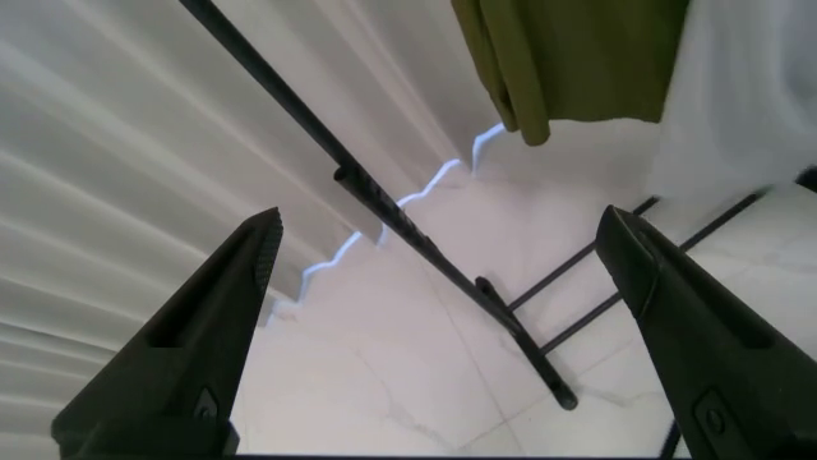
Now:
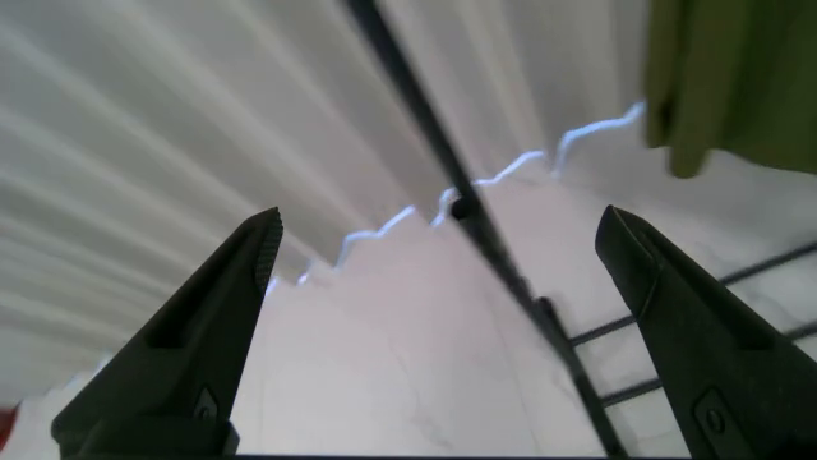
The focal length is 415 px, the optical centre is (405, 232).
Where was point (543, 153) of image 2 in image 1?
[460, 160]
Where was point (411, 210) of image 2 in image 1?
[359, 234]
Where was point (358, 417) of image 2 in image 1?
[339, 427]
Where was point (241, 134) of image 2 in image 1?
[189, 189]
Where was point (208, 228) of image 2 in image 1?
[171, 282]
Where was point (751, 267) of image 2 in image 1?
[634, 212]
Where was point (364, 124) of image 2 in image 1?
[295, 161]
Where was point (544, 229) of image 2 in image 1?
[471, 222]
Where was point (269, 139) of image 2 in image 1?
[215, 190]
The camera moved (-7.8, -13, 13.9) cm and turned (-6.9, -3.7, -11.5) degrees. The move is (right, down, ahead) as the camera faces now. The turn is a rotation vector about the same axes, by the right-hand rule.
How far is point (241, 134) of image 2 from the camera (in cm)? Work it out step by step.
In image 1: (189, 189)
Lens distortion: small
With the camera's turn undone = (189, 189) rotated by (6.9, 3.7, 11.5) degrees = (234, 100)
Shift in y = 100 - 134 = -34 px
Pixels from centre = 100 - 232 = -132 px
Depth = (focal length * move down - pixels from centre * move ahead) / shift = (415 * (-13) - (-132) * 13.9) / (-34) = (-5395 - (-1834.8)) / (-34) = -3560.2 / (-34) = 104.7 cm
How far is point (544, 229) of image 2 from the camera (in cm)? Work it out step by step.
In image 1: (471, 222)
Lens distortion: small
With the camera's turn undone = (471, 222) rotated by (6.9, 3.7, 11.5) degrees = (505, 188)
Shift in y = 188 - 229 = -41 px
Pixels from centre = 188 - 232 = -44 px
Depth = (focal length * move down - pixels from centre * move ahead) / shift = (415 * (-13) - (-44) * 13.9) / (-41) = (-5395 - (-611.6)) / (-41) = -4783.4 / (-41) = 116.7 cm
